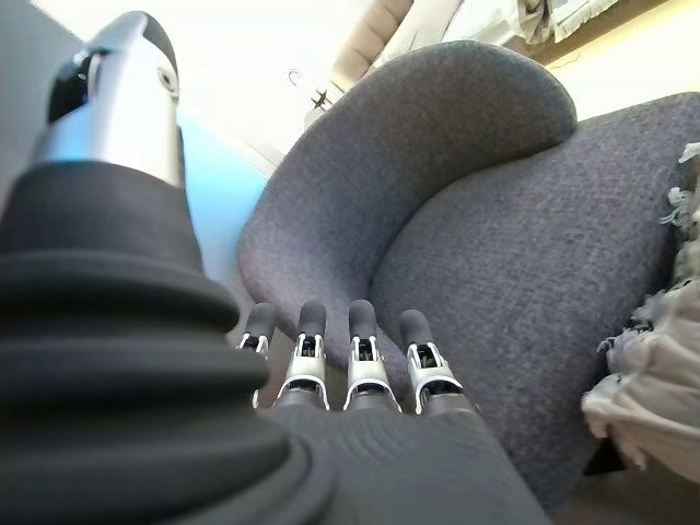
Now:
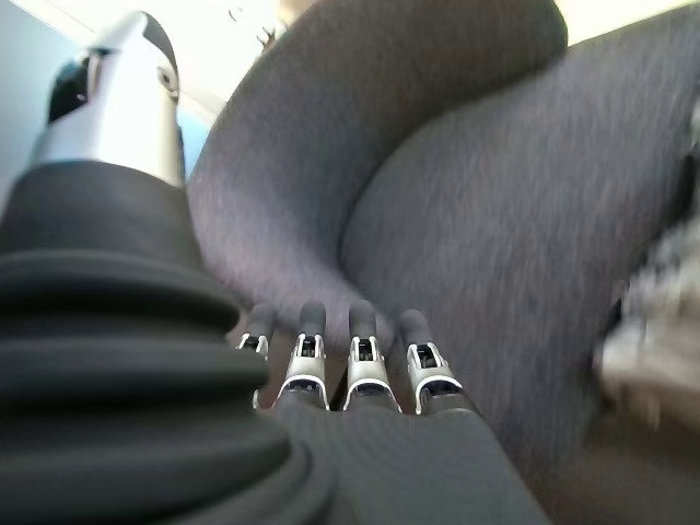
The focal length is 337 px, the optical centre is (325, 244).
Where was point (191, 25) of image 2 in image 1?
[260, 88]
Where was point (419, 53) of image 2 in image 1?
[447, 125]
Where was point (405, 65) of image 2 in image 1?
[435, 134]
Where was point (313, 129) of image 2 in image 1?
[353, 182]
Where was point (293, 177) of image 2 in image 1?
[334, 222]
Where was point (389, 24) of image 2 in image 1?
[422, 103]
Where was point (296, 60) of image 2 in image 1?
[344, 127]
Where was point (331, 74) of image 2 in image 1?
[372, 139]
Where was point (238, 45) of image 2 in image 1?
[297, 104]
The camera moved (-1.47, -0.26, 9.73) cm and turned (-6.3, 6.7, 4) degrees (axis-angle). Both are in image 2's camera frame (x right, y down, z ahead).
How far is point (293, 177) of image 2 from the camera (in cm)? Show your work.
Match in image 1: (334, 222)
Lens distortion: small
Corrected for the turn = (334, 222) rotated by (6.3, -6.7, -4) degrees = (291, 185)
Parallax in y = 185 − 177 = 8 px, too small to triangulate
Depth by eye ≈ 70.3 cm
